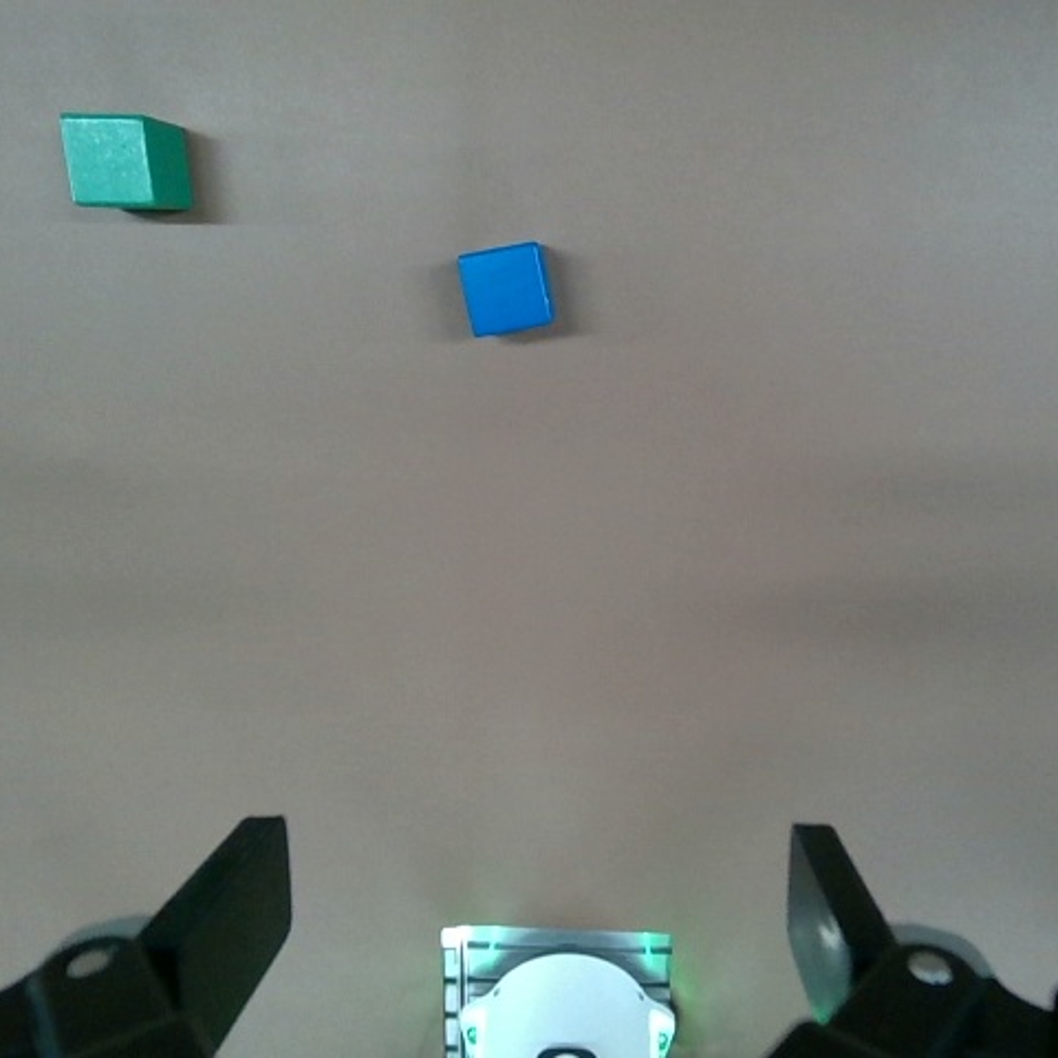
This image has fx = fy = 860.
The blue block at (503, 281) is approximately 5 cm in width.
